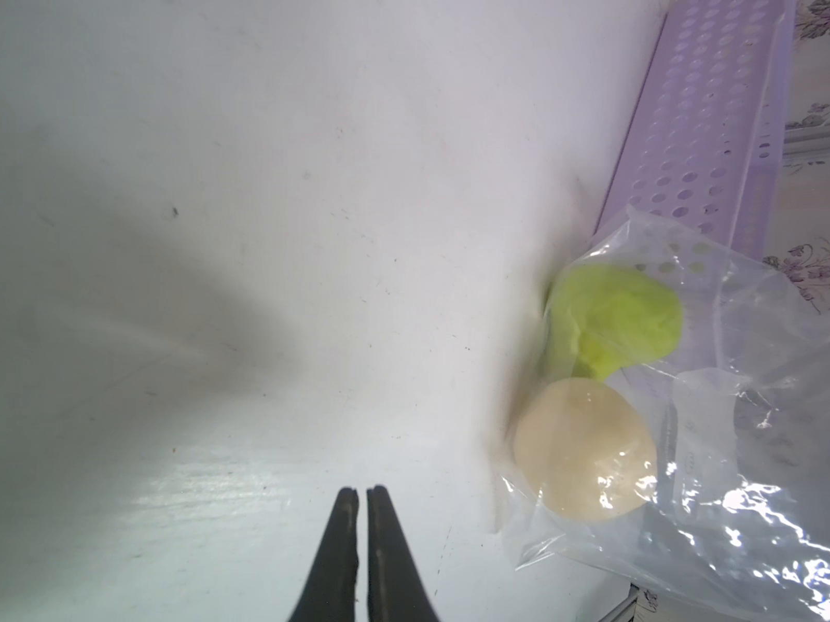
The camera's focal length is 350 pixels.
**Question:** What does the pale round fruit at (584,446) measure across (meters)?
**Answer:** 0.067 m

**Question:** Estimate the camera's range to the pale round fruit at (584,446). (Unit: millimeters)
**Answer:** 181 mm

